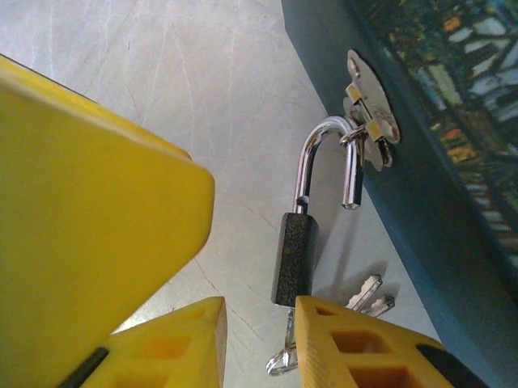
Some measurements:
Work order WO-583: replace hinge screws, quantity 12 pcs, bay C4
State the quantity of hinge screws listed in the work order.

12 pcs

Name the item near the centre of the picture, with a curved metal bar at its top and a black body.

A padlock

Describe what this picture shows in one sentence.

A yellow gripper is close to an open padlock hanging from the metal latch of a dark teal box, with keys nearby on a pale, scratched surface.

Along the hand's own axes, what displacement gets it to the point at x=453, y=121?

0.03 m right, 0.06 m up, 0.02 m back

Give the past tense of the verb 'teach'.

Taught

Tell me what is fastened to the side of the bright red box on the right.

The box is dark teal, not red; a metal latch is fastened to it.

